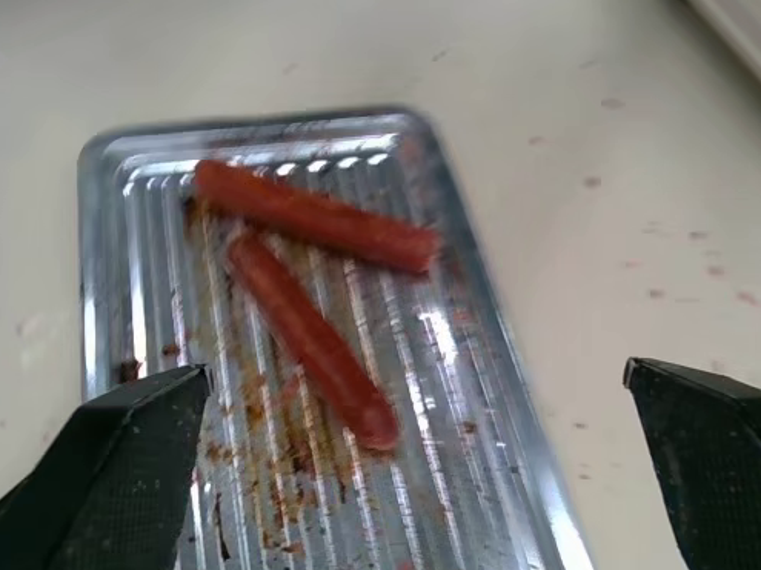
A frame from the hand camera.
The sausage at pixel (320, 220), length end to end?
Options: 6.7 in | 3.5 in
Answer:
3.5 in
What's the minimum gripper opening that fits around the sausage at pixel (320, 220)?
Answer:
0.6 in.
